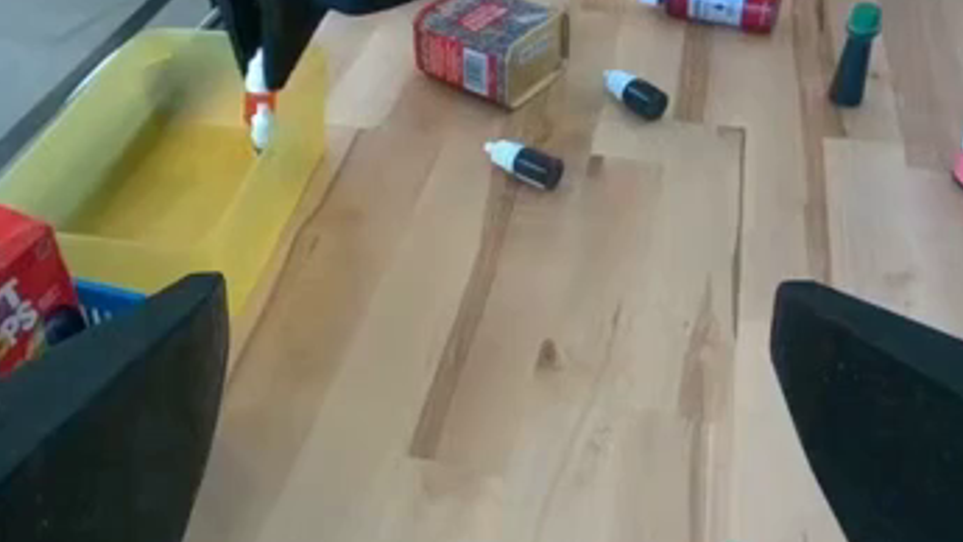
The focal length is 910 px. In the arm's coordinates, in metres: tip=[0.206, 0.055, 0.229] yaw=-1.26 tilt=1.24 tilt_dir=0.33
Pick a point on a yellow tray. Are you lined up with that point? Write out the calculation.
Yellow tray: pixel (143, 177)
Where the gripper would land, going straight down: below the picture
Error right in the picture ~ -0.178 m
Error up in the picture ~ 0.299 m
Picture right, in the arm's axes = (cos(yaw), sin(yaw)) = (cos(-1.26), sin(-1.26)) = (0.306, -0.952)
Picture up, in the arm's axes = (-sin(yaw), cos(yaw)) = (0.952, 0.306)
Move = error right * picture right + error up * picture up = -0.178 * (0.306, -0.952) + 0.299 * (0.952, 0.306) = (0.230, 0.261) m
Goal = tip + move = (0.206, 0.055) + (0.230, 0.261) = (0.436, 0.316) m
Distance to move = sqrt(0.230**2 + 0.261**2) = 0.348 m
Lined up (within 0.02 m)? 0.348 >= 0.02, so no
